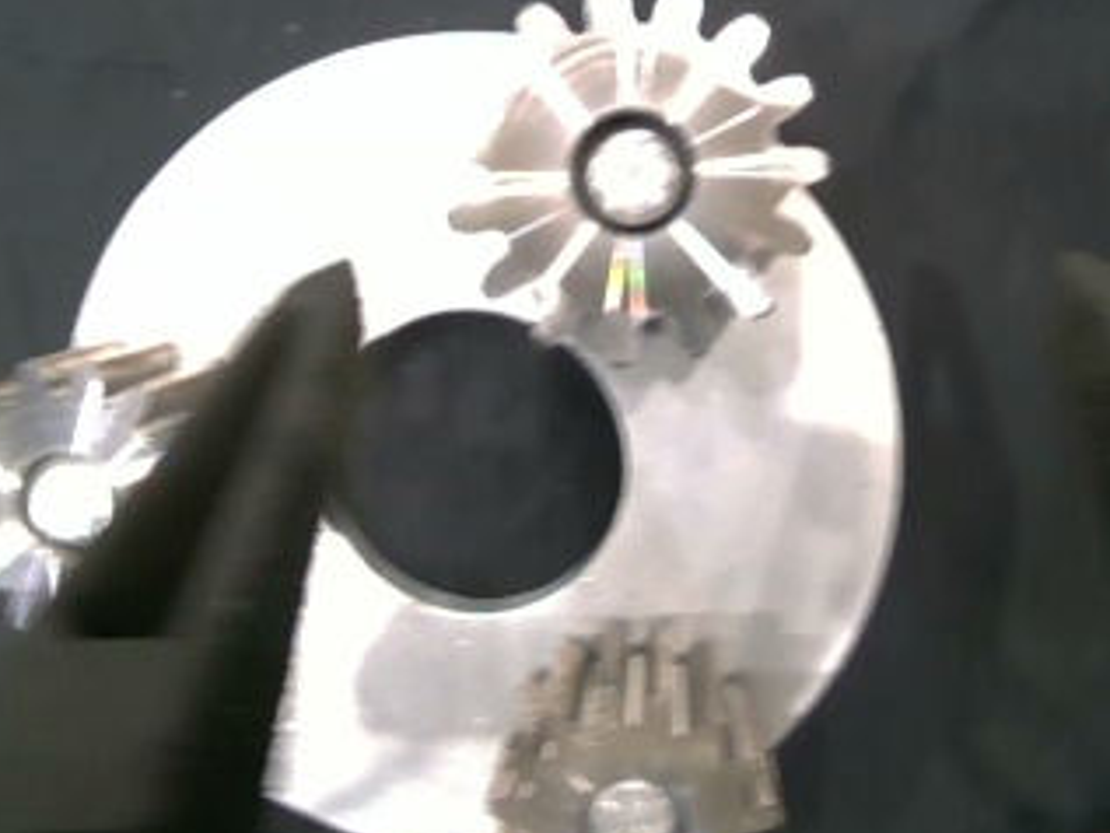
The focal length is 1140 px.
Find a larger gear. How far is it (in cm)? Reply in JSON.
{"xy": [635, 824], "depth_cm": 15.3}
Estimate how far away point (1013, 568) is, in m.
0.19
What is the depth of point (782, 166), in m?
0.13
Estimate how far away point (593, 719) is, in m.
0.16
